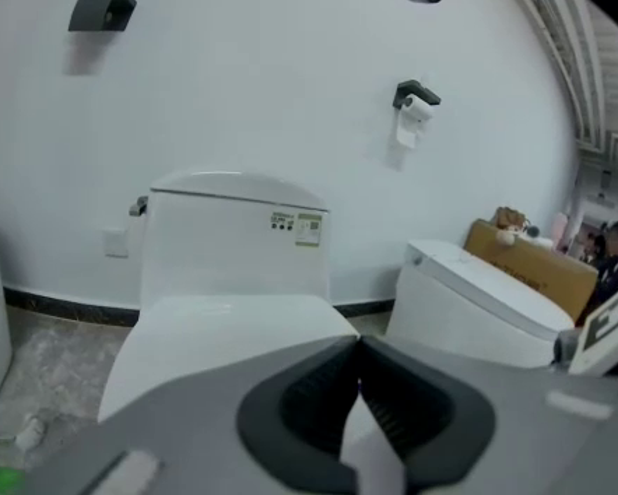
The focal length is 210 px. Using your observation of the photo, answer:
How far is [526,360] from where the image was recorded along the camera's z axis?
1.233ft

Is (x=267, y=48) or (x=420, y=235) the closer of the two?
(x=267, y=48)

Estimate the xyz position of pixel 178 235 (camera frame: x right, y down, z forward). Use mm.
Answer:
(-247, -19, 378)

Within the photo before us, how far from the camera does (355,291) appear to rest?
101.3 centimetres

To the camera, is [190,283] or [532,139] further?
[532,139]

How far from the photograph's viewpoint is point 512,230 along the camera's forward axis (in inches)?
40.59

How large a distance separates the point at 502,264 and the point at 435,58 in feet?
3.96

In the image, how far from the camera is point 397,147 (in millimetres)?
758

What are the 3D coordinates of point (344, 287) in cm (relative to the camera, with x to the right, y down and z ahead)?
(16.5, 19.1, 97.8)

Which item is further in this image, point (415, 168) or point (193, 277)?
point (415, 168)

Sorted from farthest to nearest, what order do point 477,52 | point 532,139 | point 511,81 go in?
point 532,139
point 511,81
point 477,52

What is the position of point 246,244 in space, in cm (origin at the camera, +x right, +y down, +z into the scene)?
(-12.7, -0.6, 43.3)

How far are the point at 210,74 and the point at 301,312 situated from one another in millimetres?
688

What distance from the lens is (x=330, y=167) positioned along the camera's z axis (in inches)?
28.47

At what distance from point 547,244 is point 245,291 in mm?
1515

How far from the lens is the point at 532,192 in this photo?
1293mm

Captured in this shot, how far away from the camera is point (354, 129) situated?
68.4 centimetres

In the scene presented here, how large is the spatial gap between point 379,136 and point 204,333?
0.82 meters

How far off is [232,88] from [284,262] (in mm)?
537

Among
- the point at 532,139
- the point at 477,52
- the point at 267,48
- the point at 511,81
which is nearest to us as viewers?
the point at 267,48

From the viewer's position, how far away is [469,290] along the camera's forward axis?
0.55m

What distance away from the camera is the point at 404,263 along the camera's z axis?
80.6 centimetres

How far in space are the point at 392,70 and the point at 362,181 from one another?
1.535 ft
